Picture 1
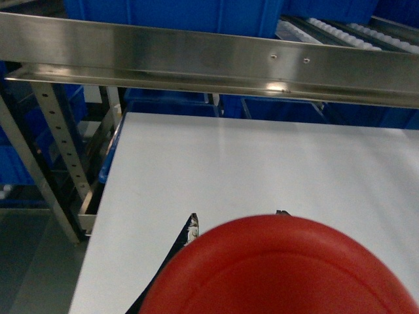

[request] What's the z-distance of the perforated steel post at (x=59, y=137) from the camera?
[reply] 69.5 cm
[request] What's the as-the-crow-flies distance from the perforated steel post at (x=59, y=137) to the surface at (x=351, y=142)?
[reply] 71.0 cm
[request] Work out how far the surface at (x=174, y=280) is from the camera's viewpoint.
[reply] 6.6 cm
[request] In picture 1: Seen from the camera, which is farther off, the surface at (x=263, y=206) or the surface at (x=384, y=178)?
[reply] the surface at (x=384, y=178)
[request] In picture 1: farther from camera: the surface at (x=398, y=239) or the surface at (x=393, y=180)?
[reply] the surface at (x=393, y=180)
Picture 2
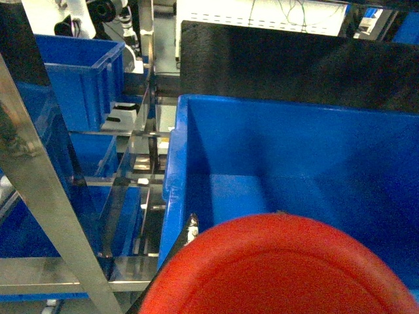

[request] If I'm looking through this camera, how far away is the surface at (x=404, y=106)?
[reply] 49.8 cm
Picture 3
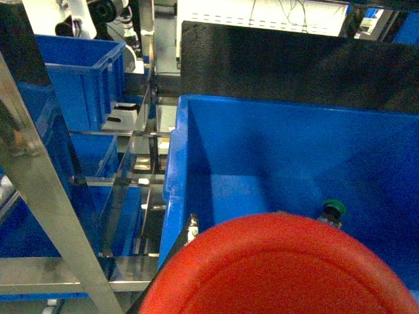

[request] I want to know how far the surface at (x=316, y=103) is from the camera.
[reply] 47.7 cm
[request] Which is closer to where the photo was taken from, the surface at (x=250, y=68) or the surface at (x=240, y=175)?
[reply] the surface at (x=250, y=68)
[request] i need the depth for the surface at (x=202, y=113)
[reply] 45.5 cm
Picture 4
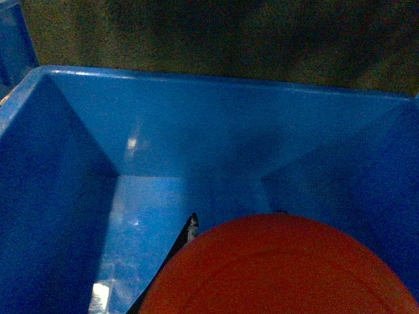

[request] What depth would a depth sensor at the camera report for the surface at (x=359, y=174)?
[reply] 41.9 cm
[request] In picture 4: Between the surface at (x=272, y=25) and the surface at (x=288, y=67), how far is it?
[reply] 5.5 cm
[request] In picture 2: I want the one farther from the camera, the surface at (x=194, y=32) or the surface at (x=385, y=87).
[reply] the surface at (x=385, y=87)
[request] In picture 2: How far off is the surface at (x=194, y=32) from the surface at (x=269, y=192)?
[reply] 31.7 cm
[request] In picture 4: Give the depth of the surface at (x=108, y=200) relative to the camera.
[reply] 36.0 cm
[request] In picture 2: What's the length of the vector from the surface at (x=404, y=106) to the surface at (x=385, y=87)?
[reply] 6.5 cm
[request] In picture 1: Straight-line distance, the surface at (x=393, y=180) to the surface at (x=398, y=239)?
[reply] 13.2 cm
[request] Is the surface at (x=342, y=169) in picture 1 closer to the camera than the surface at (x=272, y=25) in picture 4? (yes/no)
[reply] no
